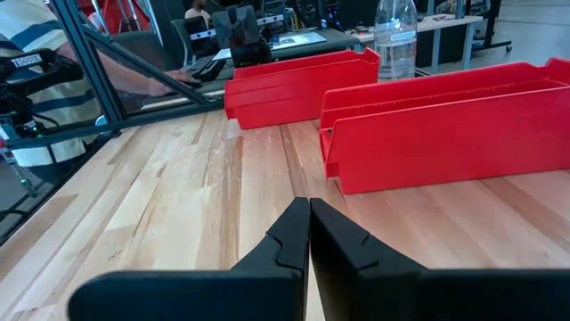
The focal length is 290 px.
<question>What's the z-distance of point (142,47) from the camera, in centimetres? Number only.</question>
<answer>149.6</answer>
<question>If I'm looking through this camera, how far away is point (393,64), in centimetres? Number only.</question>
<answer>58.4</answer>
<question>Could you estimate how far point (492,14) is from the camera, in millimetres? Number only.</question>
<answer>3305</answer>
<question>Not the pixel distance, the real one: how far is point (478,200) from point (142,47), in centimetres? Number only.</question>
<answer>165.6</answer>
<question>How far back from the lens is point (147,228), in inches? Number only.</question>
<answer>13.3</answer>
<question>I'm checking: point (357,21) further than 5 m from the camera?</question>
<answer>No</answer>
